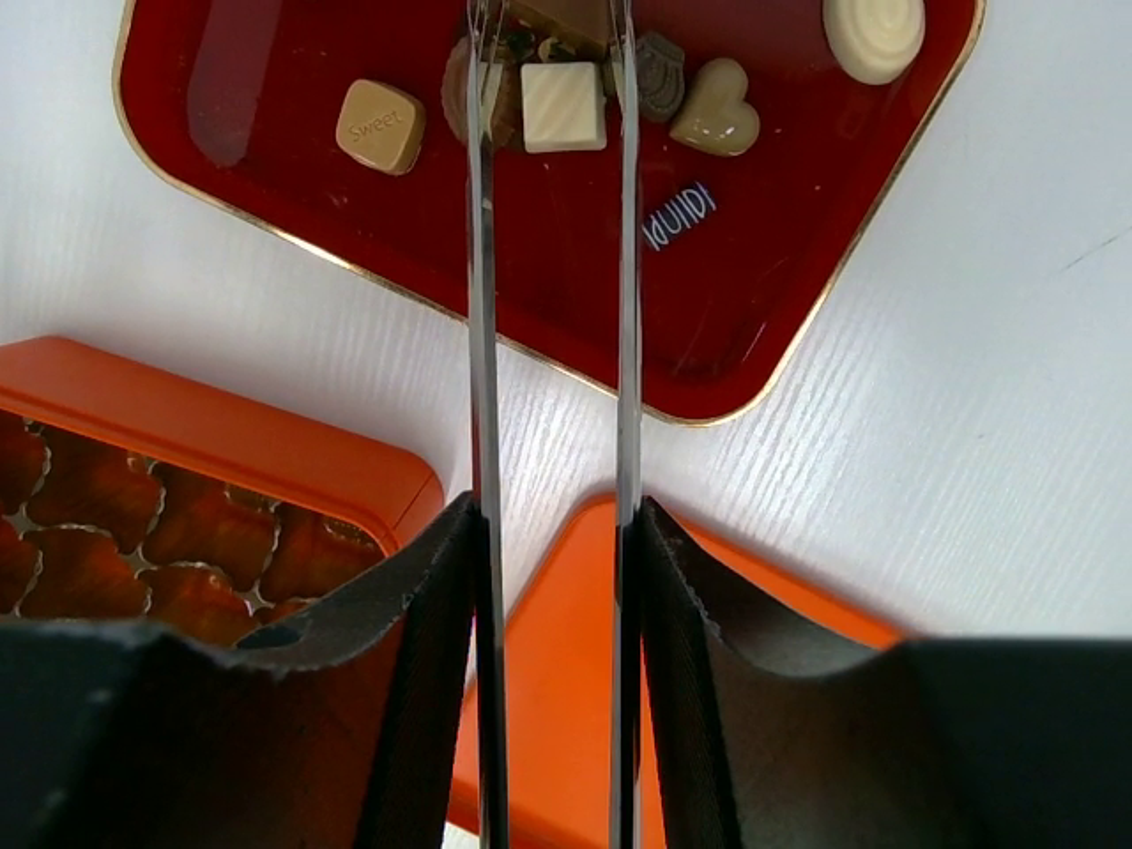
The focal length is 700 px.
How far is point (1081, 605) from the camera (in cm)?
27.2
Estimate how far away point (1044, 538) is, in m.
0.264
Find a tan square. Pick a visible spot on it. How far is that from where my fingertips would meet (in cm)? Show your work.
Where the fingertips would meet: at (555, 507), depth ≈ 14.9 cm
Tan square: at (381, 124), depth ≈ 22.4 cm
Forward = object depth - fingertip depth = 22.4 - 14.9 = 7.5 cm
Right of the fingertips ≈ -5.8 cm
Down from the fingertips ≈ -11.5 cm
Total distance = sqrt(forward^2 + right^2 + down^2) = sqrt(7.5^2 + (-5.8)^2 + (-11.5)^2) = 14.9 cm
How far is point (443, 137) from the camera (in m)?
0.235
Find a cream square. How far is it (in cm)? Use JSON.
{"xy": [563, 107], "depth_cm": 21.5}
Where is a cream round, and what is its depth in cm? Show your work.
Pixel: (876, 29)
Opposite edges: (828, 42), (922, 42)
Apparent span = 922 - 828 = 94 px
Actual span ≈ 2.7 cm
Distance = focal length * actual span / apparent span = 700 * 2.7 / 94 = 20.1 cm
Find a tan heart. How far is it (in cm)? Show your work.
Pixel: (717, 110)
Opposite edges: (689, 92), (760, 129)
Apparent span = sqrt((760 - 689)^2 + (129 - 92)^2) = 80 px
Actual span ≈ 2.5 cm
Distance = focal length * actual span / apparent span = 700 * 2.5 / 80 = 21.9 cm
